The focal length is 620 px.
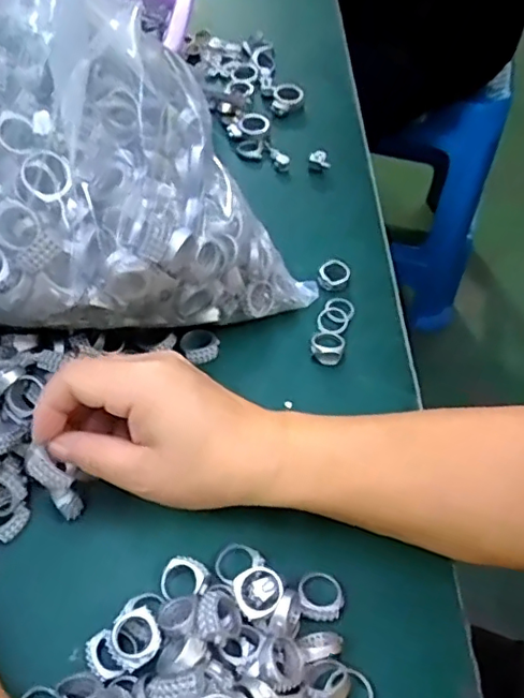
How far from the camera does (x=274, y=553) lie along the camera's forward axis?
32.6 cm

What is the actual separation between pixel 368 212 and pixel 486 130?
2.096 ft

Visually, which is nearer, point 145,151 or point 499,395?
point 145,151

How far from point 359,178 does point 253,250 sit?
0.170 m

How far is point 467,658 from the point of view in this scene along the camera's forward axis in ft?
0.986

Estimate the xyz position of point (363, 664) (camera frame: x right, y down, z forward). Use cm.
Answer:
(5.1, 15.7, 29.6)

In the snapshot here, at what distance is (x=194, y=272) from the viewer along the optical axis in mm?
349

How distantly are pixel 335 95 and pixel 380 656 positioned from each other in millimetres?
469

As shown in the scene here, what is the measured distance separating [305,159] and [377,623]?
1.166ft

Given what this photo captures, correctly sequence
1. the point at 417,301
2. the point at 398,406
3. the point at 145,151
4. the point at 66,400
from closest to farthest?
the point at 66,400 < the point at 145,151 < the point at 398,406 < the point at 417,301

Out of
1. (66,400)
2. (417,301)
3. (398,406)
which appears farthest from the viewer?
(417,301)

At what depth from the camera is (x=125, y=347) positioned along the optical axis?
40.2 cm

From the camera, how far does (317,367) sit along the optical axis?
402 millimetres

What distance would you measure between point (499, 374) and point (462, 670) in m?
1.039

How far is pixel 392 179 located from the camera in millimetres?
1414

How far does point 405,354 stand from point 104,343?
197 millimetres

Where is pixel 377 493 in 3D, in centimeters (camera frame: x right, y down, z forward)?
(5.6, 7.1, 29.8)

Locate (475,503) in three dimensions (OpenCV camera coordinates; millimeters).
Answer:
(104, 76, 299)

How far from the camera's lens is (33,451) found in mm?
293

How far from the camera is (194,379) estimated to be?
0.293 m

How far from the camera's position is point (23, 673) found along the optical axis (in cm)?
28.6

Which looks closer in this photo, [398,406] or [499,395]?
[398,406]

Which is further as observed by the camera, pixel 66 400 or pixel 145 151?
pixel 145 151
